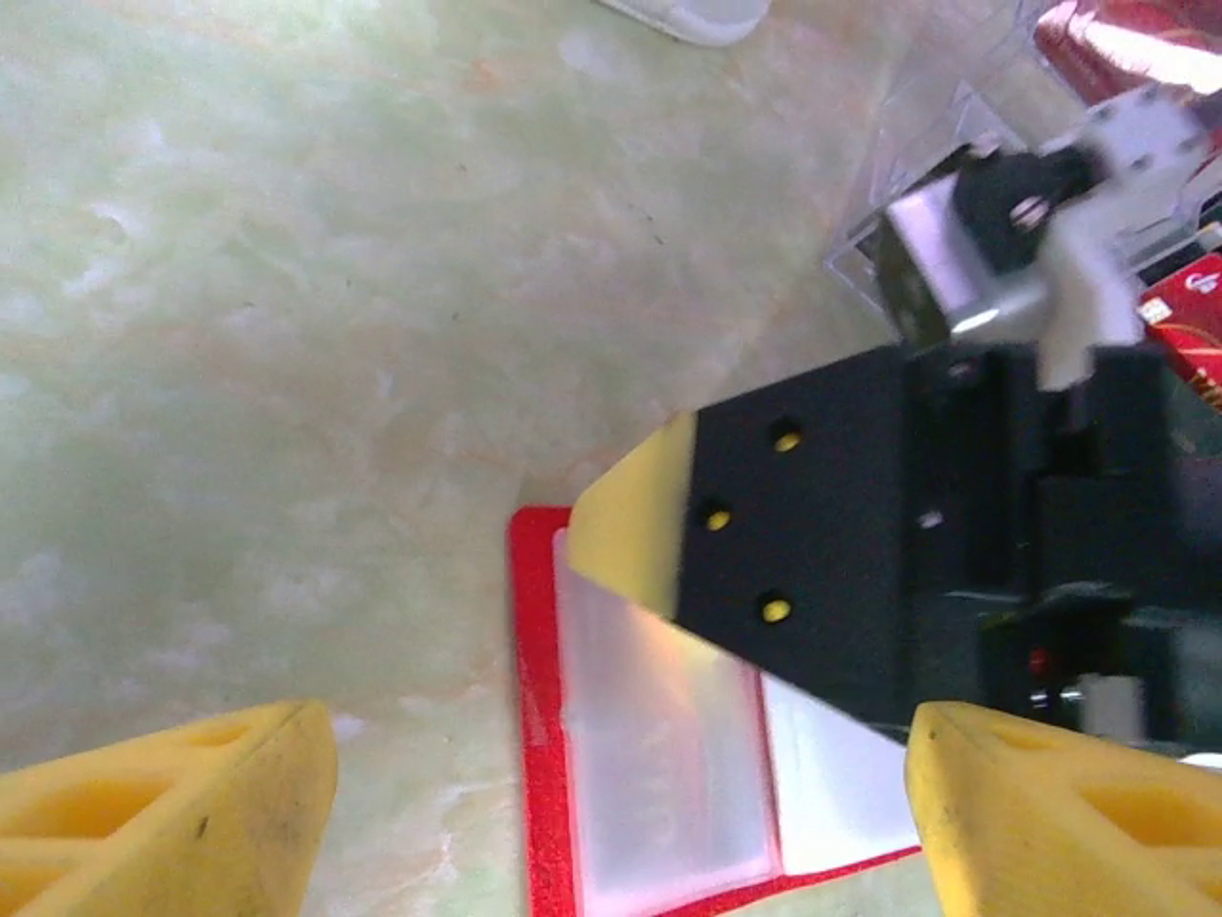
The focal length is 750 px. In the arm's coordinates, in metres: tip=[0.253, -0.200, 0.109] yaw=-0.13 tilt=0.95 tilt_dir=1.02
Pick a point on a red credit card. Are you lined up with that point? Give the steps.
Red credit card: pixel (1180, 306)
Going straight down, the gripper lands at: (416, 699)
Offset right in the picture ~ 0.270 m
Offset up in the picture ~ 0.150 m
Picture right, in the arm's axes = (cos(yaw), sin(yaw)) = (cos(-0.13), sin(-0.13)) = (0.992, -0.130)
Picture up, in the arm's axes = (-sin(yaw), cos(yaw)) = (0.130, 0.992)
Move = offset right * picture right + offset up * picture up = 0.270 * (0.992, -0.130) + 0.150 * (0.130, 0.992) = (0.287, 0.114) m
Target = tip + move = (0.253, -0.200) + (0.287, 0.114) = (0.540, -0.086) m
Distance to move = sqrt(0.287**2 + 0.114**2) = 0.309 m
Lined up (within 0.02 m)? 0.309 >= 0.02, so no
